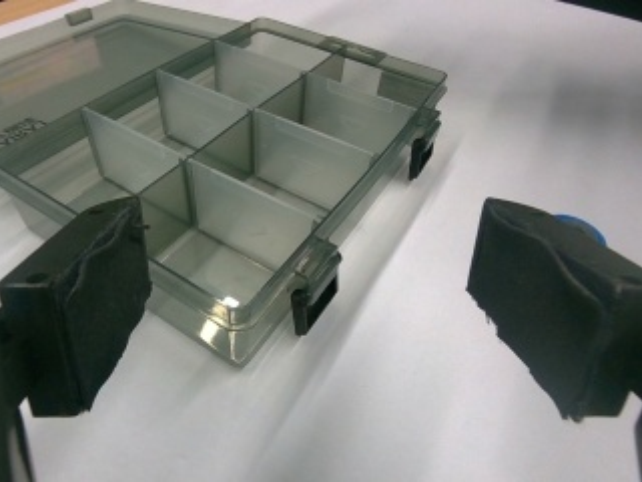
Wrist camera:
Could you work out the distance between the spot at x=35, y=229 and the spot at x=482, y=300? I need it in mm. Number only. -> 185
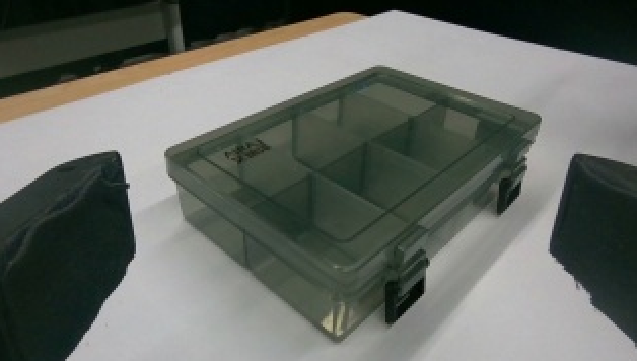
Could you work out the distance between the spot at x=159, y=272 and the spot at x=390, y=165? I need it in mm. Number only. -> 141
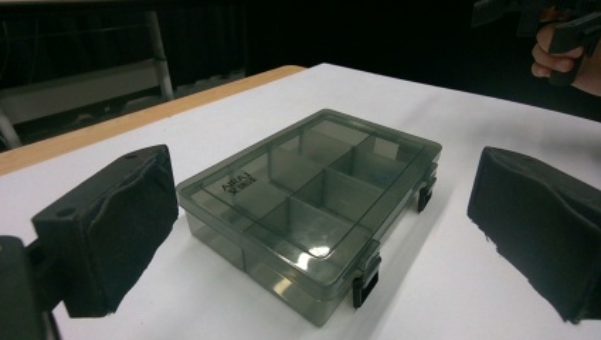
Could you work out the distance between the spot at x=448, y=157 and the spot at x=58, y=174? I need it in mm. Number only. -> 422
